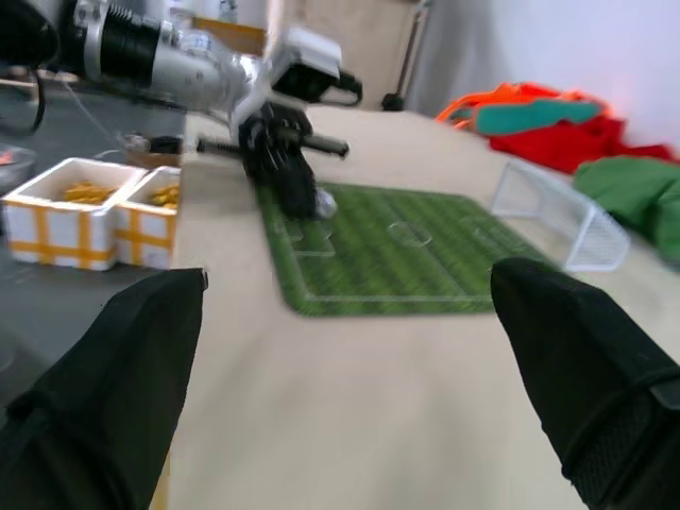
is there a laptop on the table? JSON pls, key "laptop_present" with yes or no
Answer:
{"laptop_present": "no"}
I want to know how far the ball at (326, 203) is from the camera. Report lengths in mm.
Answer:
337
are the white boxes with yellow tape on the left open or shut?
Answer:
The white boxes are open at the top.
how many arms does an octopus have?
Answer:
An octopus has eight arms.
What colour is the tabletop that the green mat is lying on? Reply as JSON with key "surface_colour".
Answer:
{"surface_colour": "beige"}
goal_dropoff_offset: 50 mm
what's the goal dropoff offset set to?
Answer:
The goal dropoff offset is 50 mm.
